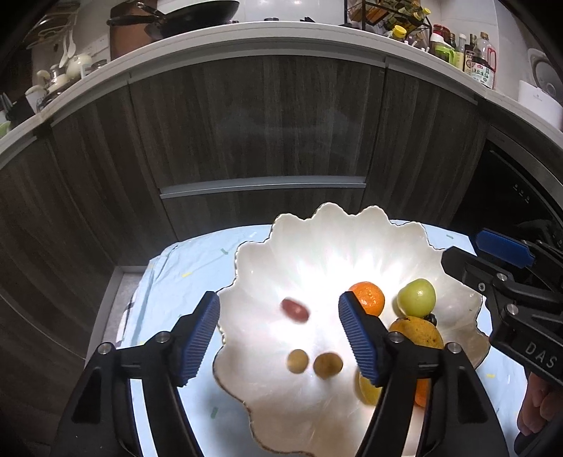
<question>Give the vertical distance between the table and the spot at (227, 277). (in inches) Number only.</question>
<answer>0.0</answer>
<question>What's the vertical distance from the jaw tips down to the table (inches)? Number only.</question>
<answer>4.4</answer>
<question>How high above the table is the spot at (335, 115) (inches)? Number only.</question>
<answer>5.3</answer>
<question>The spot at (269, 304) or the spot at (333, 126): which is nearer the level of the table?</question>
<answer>spot at (269, 304)</answer>
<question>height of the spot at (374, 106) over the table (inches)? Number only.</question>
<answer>7.0</answer>
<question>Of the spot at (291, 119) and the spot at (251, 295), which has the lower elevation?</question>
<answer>spot at (251, 295)</answer>
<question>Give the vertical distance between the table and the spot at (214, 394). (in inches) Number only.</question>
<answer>0.0</answer>
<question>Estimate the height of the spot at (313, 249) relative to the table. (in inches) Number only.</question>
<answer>1.5</answer>
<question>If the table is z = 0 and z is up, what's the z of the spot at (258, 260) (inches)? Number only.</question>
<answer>2.1</answer>
